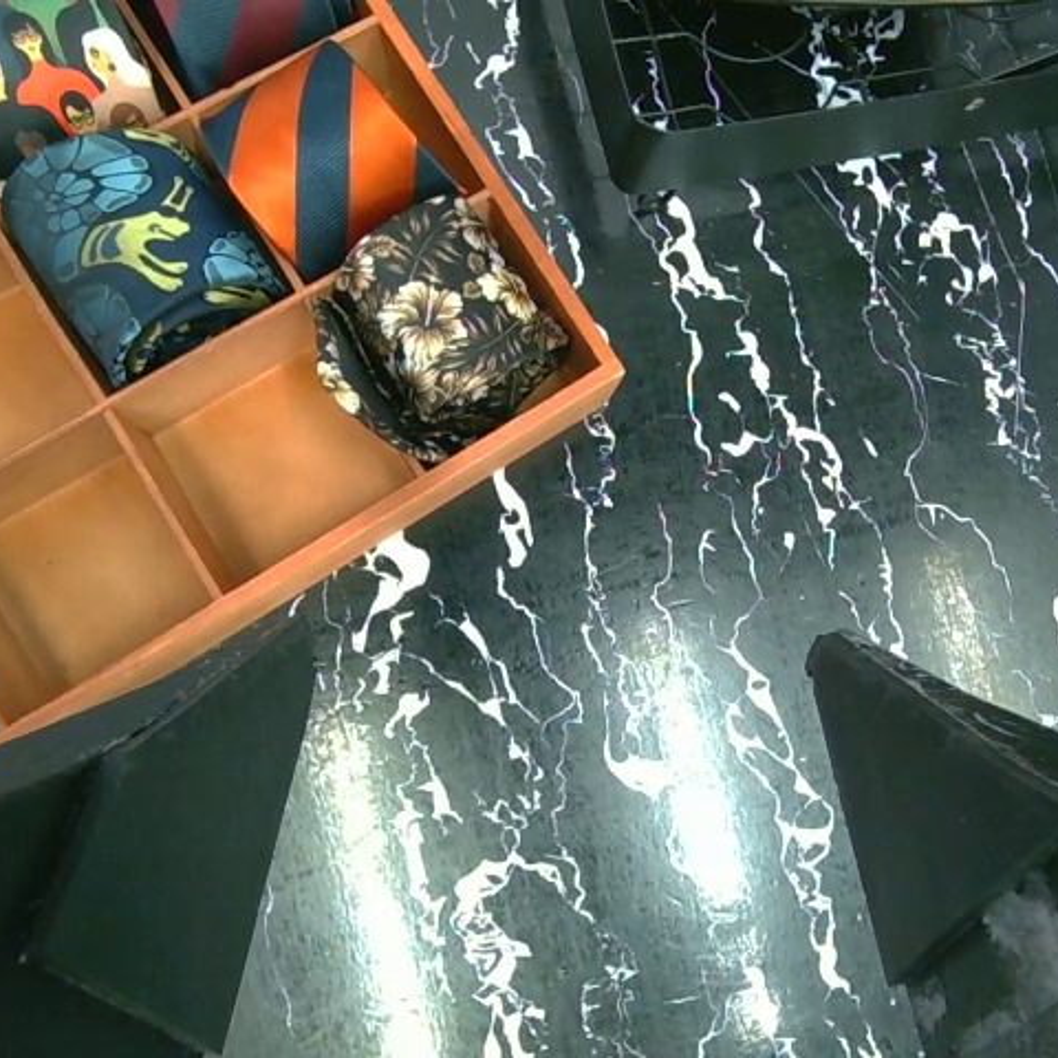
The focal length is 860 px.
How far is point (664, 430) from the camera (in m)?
0.38
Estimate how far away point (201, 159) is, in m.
0.33
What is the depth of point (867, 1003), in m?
0.37
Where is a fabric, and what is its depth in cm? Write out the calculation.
Position in the image: (150, 263)
Endpoints: (53, 296), (213, 189)
Size in pixels = √((213 − 53)² + (296 − 189)²) = 192 px
Real size ≈ 6.7 cm
Distance from the camera = focal length × real size ÷ size in pixels = 860 × 6.7 ÷ 192 = 30.0 cm
